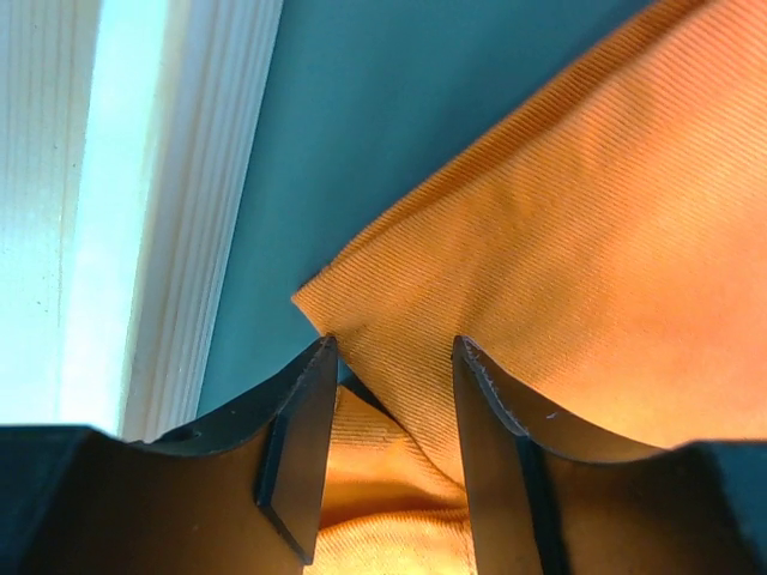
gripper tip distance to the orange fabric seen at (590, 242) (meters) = 0.07
